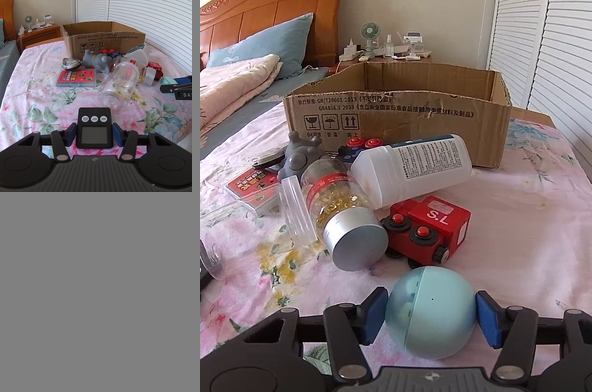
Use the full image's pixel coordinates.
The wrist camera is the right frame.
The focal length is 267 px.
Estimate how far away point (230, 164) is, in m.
0.284
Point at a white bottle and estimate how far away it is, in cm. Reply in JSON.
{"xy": [412, 167], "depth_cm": 18.4}
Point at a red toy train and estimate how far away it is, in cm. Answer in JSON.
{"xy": [430, 227], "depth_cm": 17.5}
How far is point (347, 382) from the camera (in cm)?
5.3
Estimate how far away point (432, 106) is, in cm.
23.8
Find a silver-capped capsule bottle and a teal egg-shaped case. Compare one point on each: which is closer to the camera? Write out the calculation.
Silver-capped capsule bottle: pixel (340, 209), depth ≈ 16.5 cm
Teal egg-shaped case: pixel (430, 314), depth ≈ 11.7 cm
Depths: 11.7 < 16.5
Closer: teal egg-shaped case
